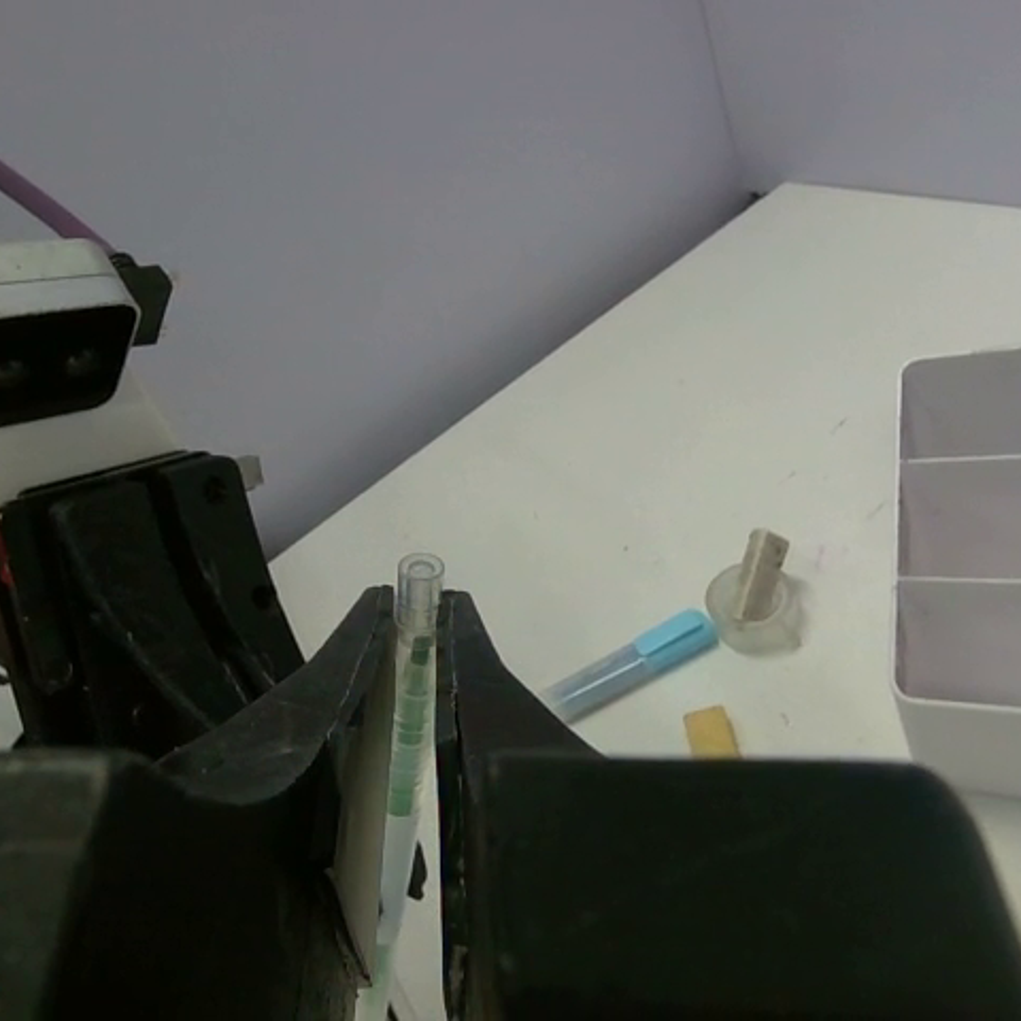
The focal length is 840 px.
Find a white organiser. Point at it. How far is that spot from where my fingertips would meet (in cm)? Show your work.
Where the fingertips would meet: at (417, 611), depth ≈ 14.9 cm
White organiser: at (1007, 430), depth ≈ 37.9 cm
Ahead = object depth − fingertip depth = 37.9 − 14.9 = 23.0 cm
Right of the fingertips ≈ 26.1 cm
Down from the fingertips ≈ -5.3 cm
Distance = √(ahead² + right² + down²) = √(23.0² + 26.1² + (-5.3)²) = 35.2 cm
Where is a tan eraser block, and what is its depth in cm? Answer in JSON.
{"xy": [709, 724], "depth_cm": 43.5}
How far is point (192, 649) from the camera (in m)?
0.206
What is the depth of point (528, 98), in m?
0.752
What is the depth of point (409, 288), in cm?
76.9
